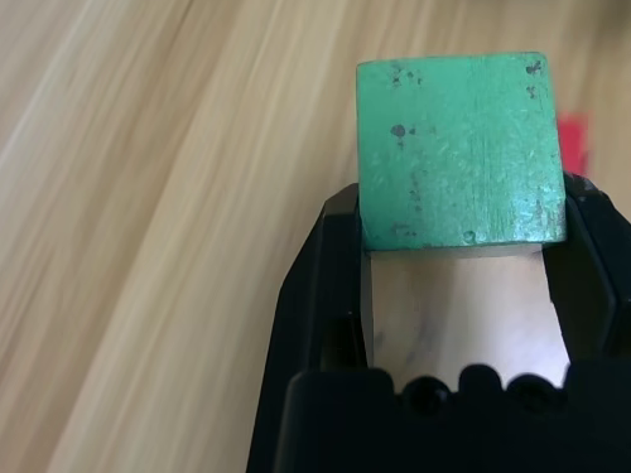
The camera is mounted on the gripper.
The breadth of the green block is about 2 inches.
